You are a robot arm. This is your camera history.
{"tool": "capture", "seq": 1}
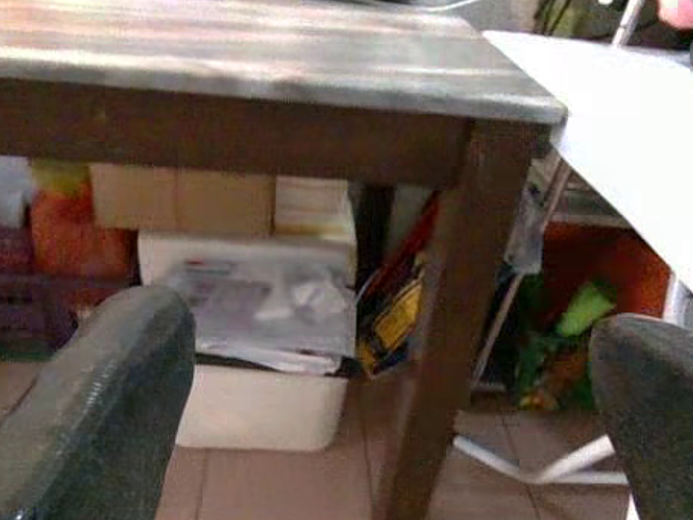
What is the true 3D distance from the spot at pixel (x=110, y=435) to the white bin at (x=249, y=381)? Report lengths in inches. About 36.1 inches, straight-line.
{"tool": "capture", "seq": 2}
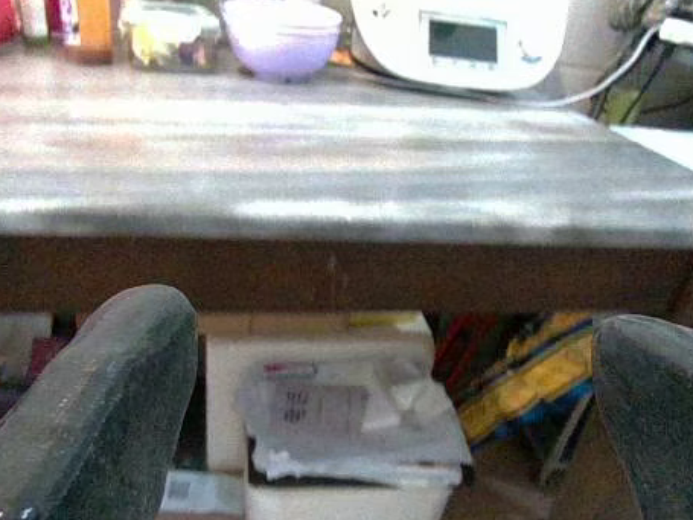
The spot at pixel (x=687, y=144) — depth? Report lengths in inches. I'd say 30.2 inches.
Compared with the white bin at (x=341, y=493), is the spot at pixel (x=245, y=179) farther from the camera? no
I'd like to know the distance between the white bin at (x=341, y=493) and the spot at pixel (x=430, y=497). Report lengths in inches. I'd say 5.3 inches.
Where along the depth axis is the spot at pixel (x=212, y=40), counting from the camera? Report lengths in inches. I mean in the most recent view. The spot at pixel (x=212, y=40) sits about 29.3 inches away.
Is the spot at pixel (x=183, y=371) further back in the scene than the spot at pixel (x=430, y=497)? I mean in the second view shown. no
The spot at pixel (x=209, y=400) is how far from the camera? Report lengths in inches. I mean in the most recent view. The spot at pixel (x=209, y=400) sits about 40.7 inches away.
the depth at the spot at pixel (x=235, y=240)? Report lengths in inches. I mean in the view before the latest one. Its depth is about 43.4 inches.
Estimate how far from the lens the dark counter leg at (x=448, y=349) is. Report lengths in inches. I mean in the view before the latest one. That's 27.7 inches.
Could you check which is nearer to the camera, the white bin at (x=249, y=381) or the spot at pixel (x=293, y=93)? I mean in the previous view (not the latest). Going with the spot at pixel (x=293, y=93).
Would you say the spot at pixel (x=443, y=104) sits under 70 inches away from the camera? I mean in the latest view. yes
